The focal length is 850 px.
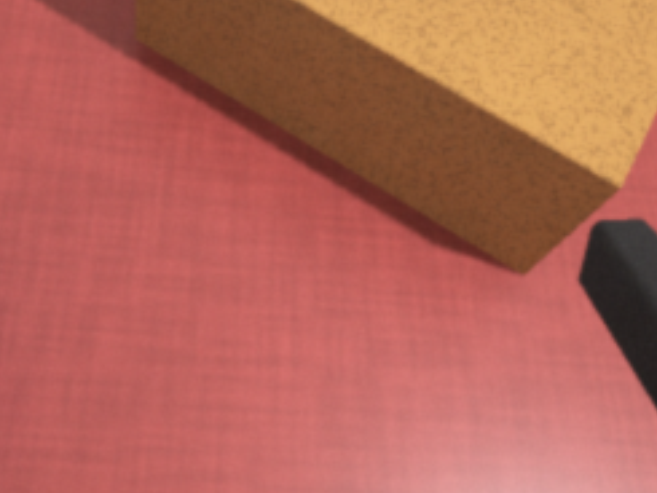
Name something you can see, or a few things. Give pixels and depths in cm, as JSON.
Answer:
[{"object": "box", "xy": [416, 12], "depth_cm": 31.0}]

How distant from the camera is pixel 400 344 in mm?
346

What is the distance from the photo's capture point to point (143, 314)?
0.328m

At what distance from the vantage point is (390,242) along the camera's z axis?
1.191 feet

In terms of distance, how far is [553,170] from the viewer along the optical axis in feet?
1.004

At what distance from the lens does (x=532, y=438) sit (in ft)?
1.122

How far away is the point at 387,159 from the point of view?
0.352 meters

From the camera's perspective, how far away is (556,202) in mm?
320

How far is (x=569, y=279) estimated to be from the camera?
37.4cm
